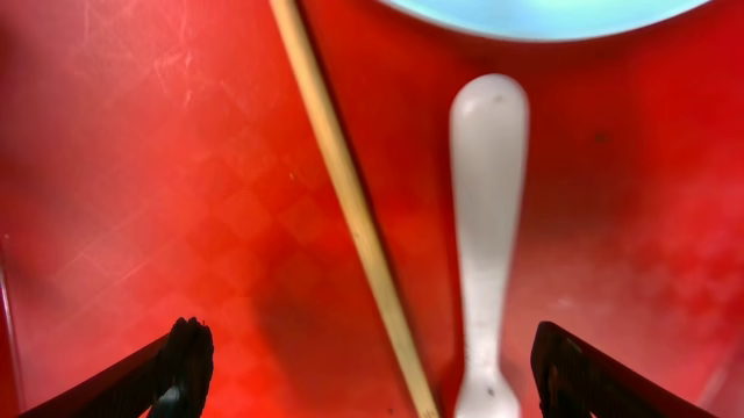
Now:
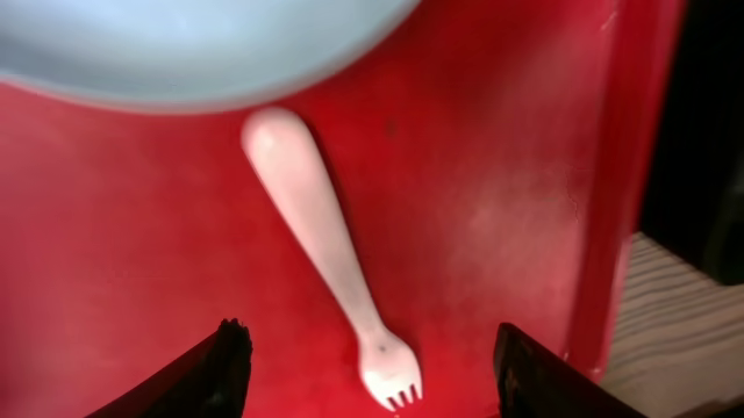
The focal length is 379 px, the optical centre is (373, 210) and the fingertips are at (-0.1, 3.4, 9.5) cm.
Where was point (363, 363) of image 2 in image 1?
[459, 399]
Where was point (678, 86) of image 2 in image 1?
out of view
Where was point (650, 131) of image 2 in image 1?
out of view
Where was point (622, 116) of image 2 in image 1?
out of view
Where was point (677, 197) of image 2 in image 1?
out of view
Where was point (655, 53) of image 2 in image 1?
out of view
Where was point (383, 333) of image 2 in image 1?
[495, 376]
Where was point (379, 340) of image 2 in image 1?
[489, 381]
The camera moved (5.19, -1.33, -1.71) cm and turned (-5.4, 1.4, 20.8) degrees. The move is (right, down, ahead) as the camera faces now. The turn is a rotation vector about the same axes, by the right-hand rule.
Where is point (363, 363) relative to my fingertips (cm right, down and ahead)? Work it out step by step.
Match in image 1: (459, 399)
Lens distortion: small
Without the rotation = (459, 399) rotated by (5.4, -1.4, -20.8) degrees = (499, 317)
Parallax in x = 499 − 363 = 136 px
Pixels from centre = 499 − 373 = 126 px
Depth = (focal length × move right − pixels from centre × move ahead) / parallax = (379 × 5.19 − 126 × (-1.71)) / 136 = (1967.01 − (-215.46)) / 136 = 2182.47 / 136 = 16.0 cm
Right of the camera = (x − centre x) × depth / focal length = (363 − 373) × 16.0 / 379 = -0.4 cm
Down from the camera = (y − centre y) × depth / focal length = (363 − 210) × 16.0 / 379 = 6.5 cm
From the fingertips = (right, down, depth) − fingertips = (-0.4, 6.5, 16.0) − (-0.1, 3.4, 9.5) = (-0.3, 3.1, 6.5) cm
Between the fingers? no
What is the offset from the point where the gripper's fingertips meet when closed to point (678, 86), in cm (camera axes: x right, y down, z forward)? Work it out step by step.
Match in image 1: out of view, so can't triangulate
Estimated depth ≈ 15.7 cm
Right of the camera ≈ 12.8 cm
Down from the camera ≈ -5.2 cm
From the fingertips = (right, down, depth) − fingertips = (12.8, -5.2, 15.7) − (-0.1, 3.4, 9.5) = (12.9, -8.6, 6.2) cm
Between the fingers? no
